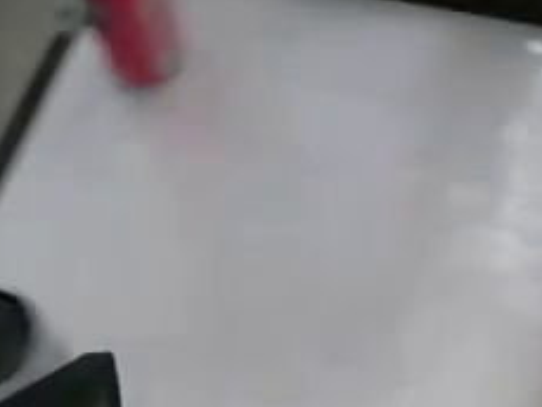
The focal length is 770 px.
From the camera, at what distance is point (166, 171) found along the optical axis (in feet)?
1.995

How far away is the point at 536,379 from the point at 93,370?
18.28 inches

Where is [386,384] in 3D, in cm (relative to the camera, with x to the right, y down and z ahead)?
(7.9, 12.2, 50.7)

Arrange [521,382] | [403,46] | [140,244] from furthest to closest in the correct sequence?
[403,46] > [140,244] > [521,382]

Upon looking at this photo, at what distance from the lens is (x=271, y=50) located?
26.32 inches

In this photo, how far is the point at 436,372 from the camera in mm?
509

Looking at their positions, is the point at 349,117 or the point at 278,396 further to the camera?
the point at 349,117

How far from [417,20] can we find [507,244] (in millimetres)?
229

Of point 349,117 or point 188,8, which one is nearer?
point 349,117

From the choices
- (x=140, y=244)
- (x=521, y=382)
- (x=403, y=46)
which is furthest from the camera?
(x=403, y=46)

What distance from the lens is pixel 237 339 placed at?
20.89 inches

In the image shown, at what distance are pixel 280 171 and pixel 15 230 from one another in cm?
20.7

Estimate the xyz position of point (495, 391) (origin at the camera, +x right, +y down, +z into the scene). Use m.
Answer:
(0.151, 0.126, 0.500)

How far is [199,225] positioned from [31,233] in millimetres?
128

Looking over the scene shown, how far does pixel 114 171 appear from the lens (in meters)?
0.611

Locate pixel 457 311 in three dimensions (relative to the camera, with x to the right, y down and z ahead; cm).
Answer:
(13.2, 7.6, 53.2)

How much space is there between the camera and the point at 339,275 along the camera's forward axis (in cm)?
55.2

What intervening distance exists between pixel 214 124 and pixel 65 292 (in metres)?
0.180

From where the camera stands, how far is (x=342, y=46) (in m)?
0.668

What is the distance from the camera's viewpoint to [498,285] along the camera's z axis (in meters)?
0.541

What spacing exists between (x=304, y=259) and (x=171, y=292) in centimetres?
9.9

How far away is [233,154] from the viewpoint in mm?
613
